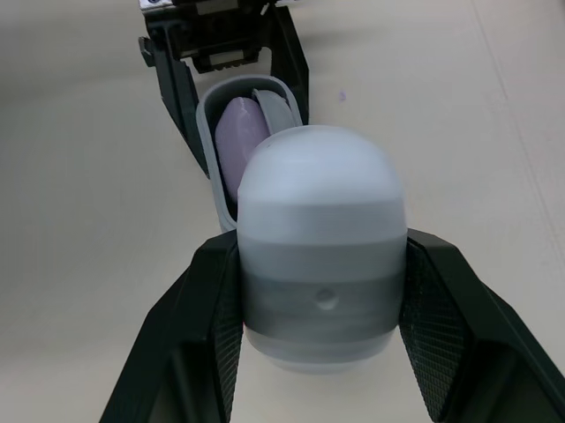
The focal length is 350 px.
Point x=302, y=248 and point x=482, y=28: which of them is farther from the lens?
point x=482, y=28
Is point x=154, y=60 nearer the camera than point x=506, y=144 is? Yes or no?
yes
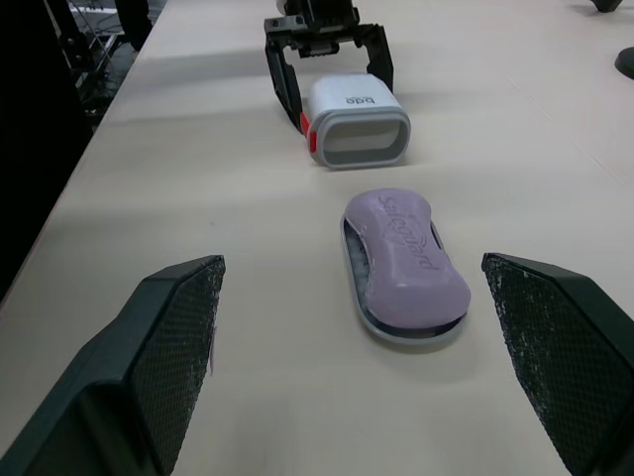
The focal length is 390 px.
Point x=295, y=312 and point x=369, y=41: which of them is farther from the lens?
point x=369, y=41
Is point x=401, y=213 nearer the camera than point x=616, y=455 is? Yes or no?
no
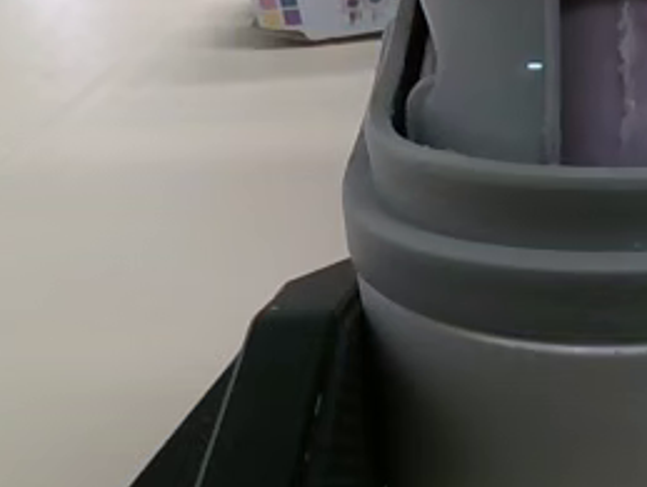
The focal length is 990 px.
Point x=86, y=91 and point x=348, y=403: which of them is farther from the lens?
point x=86, y=91
